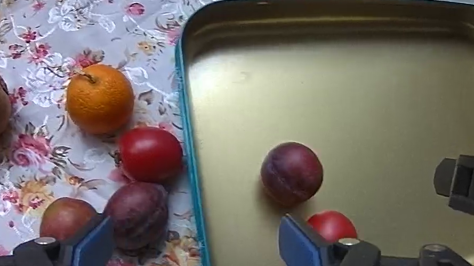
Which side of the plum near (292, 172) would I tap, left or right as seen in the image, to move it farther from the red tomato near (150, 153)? left
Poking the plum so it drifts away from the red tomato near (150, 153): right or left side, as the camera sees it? left
